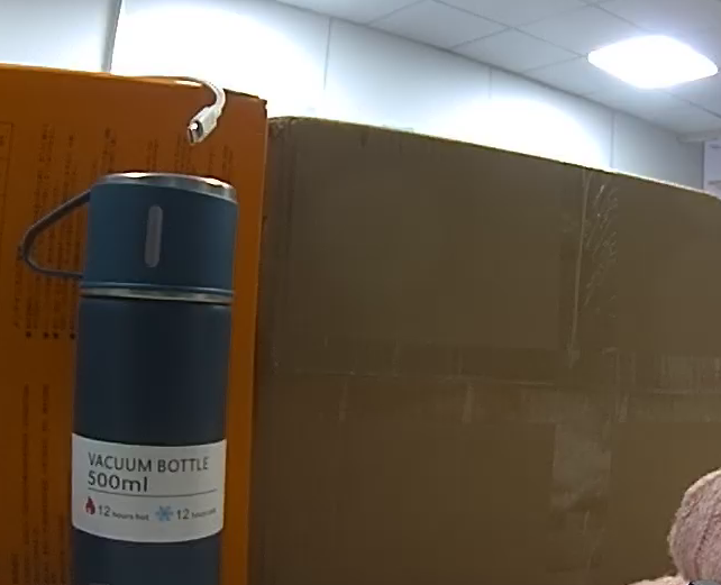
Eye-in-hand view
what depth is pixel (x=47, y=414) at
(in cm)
37.2 centimeters.
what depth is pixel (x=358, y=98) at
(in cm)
433.8 centimeters.
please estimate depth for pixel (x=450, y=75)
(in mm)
4625 millimeters.
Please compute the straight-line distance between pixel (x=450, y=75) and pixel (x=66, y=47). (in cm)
212.0 centimeters.
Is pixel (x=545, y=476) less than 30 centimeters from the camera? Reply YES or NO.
NO.
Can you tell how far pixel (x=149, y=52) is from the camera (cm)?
378.5 centimeters.
